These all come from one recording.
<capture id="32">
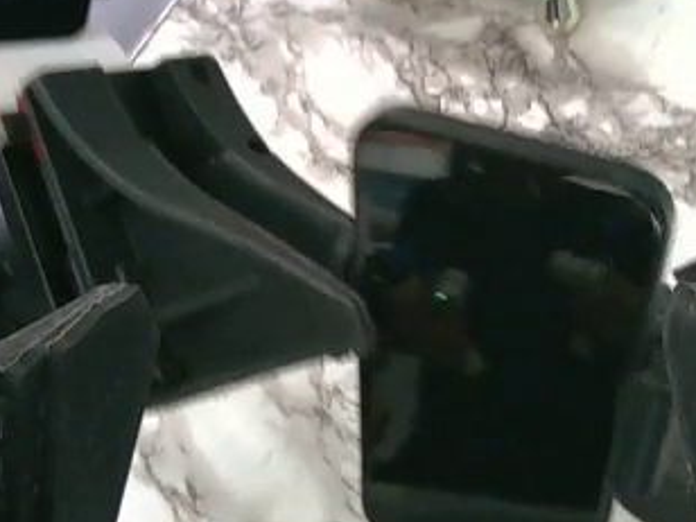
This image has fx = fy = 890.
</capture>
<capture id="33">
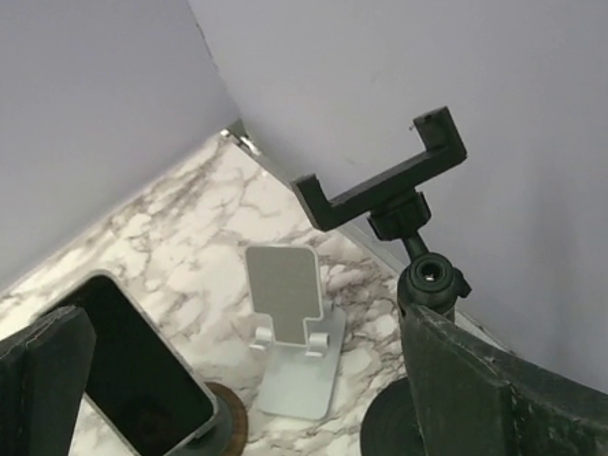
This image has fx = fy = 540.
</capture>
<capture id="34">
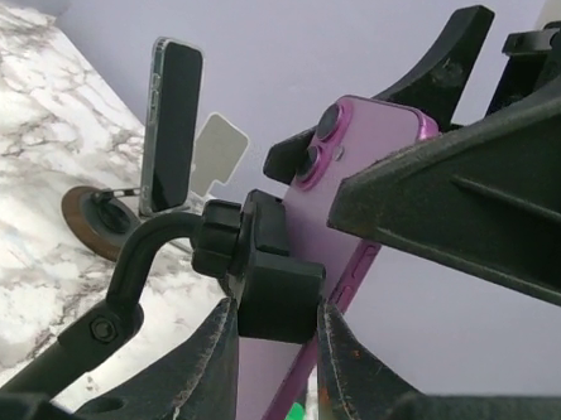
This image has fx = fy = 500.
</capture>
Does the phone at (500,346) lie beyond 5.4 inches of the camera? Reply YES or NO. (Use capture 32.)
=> YES
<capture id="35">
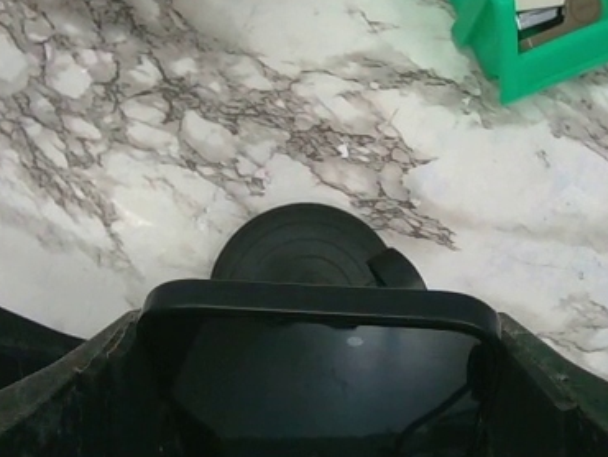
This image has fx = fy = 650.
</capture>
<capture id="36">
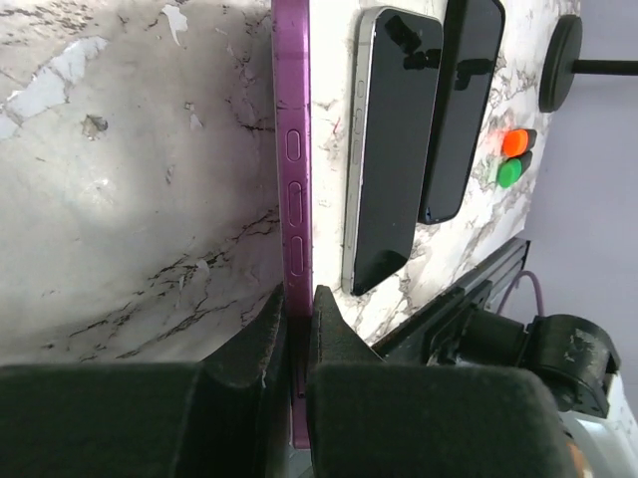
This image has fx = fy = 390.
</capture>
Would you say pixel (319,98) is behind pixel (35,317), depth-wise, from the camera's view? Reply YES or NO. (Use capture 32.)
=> YES
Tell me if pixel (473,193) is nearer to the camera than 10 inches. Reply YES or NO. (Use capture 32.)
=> YES
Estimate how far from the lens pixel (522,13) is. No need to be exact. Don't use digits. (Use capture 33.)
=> eleven inches
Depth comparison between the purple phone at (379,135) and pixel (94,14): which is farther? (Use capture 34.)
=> pixel (94,14)
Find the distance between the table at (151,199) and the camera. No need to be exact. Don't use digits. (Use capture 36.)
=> five inches
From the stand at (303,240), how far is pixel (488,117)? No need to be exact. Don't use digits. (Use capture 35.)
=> six inches
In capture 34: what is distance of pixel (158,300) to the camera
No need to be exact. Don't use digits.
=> nineteen inches
